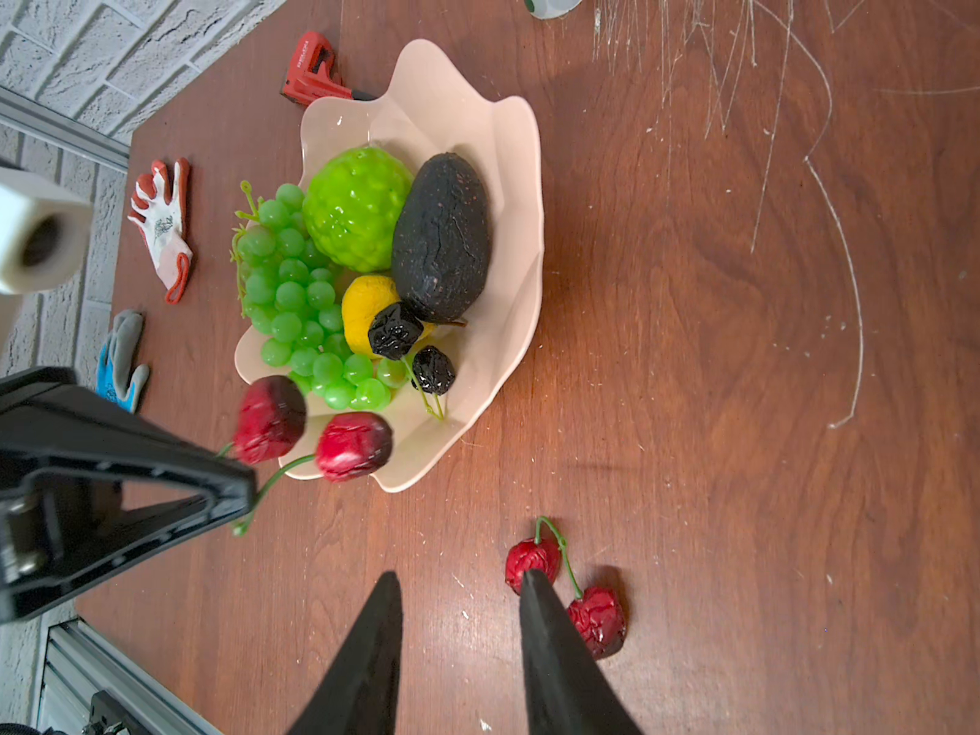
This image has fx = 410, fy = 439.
Need the left-right offset of the dark avocado located at [441, 253] wrt the fingertips. Give it in meters. Use signs: + is right.
-0.009
The fruit bowl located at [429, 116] sideways from the fingers: how far in meters? Positive means right.
-0.017
In this image, is the bumpy lime-green ball less than 0.13 m from the tips of the fingers? True or false?
false
Tell me whether the jaws would still fall short of the dark avocado located at [441, 253] once pushed 0.11 m along their axis. True or false?
true
From the fingertips, how far forward (along the gripper axis) is the fruit bowl in meters?
0.239
